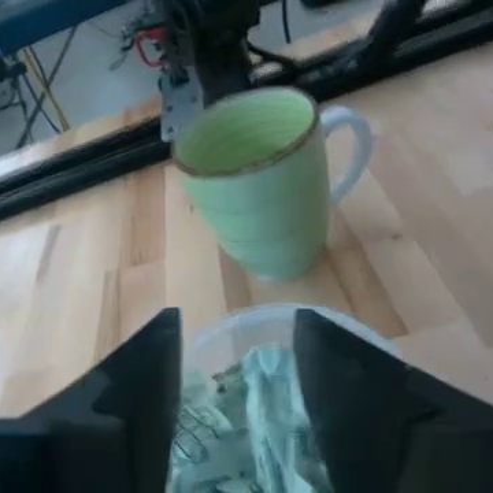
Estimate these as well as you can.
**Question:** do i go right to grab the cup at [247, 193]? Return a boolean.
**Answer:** true

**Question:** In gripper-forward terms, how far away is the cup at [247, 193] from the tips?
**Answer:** 137 mm

